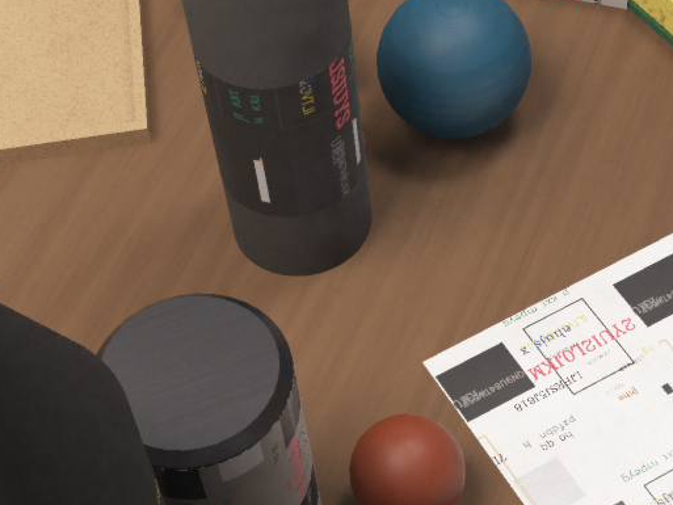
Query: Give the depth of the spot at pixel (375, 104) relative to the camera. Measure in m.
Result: 0.745 metres.
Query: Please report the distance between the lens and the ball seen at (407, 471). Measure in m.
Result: 0.583 metres.
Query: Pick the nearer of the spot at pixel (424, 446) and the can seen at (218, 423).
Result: The can seen at (218, 423).
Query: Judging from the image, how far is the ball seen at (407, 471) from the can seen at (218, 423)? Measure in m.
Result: 0.102 metres.
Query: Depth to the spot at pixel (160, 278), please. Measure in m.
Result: 0.695 metres.
